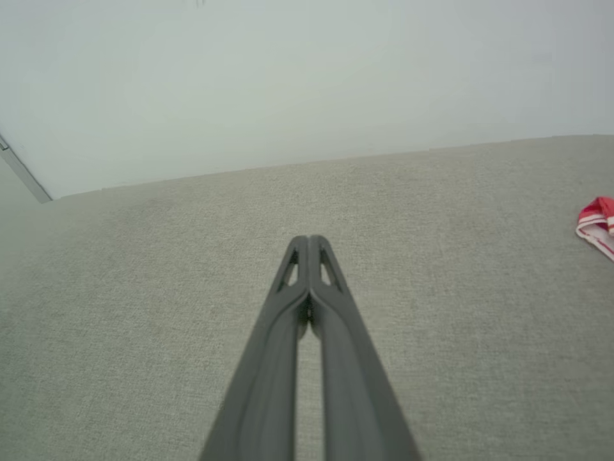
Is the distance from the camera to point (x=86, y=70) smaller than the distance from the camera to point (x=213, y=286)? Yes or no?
No
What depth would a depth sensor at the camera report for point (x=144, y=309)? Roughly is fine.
300 mm
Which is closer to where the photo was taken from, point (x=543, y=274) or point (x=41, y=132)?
Point (x=543, y=274)
